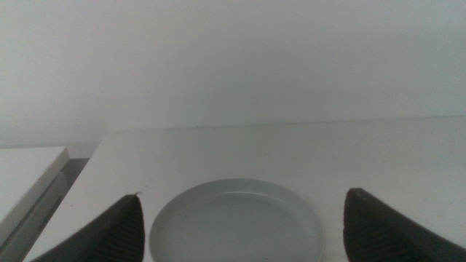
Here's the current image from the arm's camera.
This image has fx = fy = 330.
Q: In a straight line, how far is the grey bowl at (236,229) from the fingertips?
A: around 28.5 centimeters
